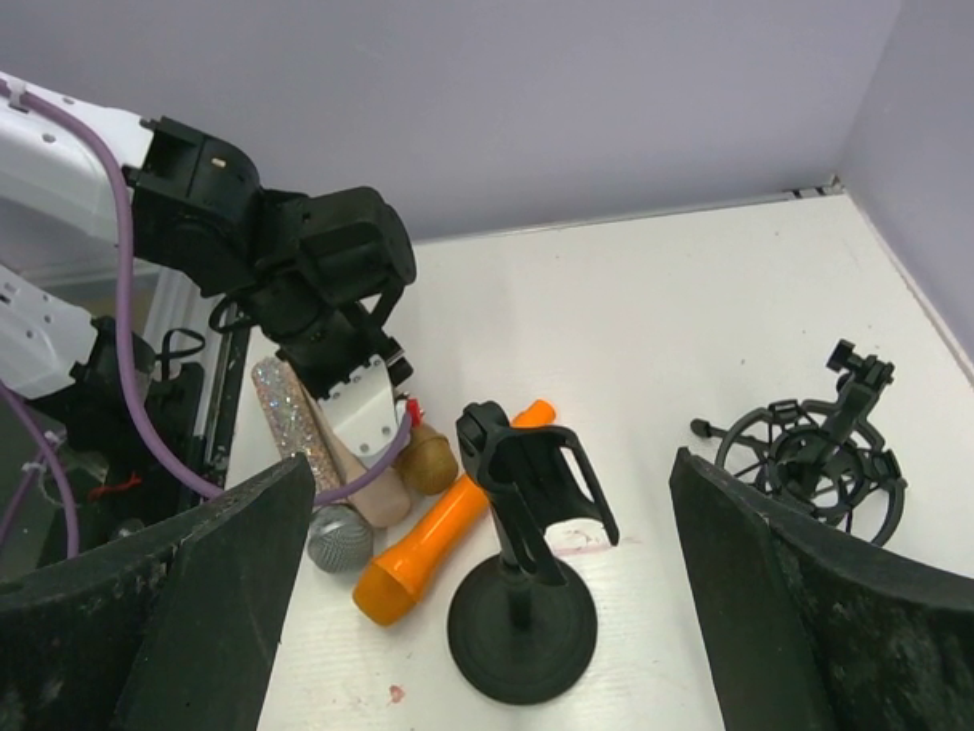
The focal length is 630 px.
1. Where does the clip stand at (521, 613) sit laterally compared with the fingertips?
0.010 meters right
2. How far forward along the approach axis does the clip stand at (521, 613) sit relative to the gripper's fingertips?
0.086 meters
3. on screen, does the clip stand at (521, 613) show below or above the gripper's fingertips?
below
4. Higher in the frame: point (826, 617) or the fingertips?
the fingertips
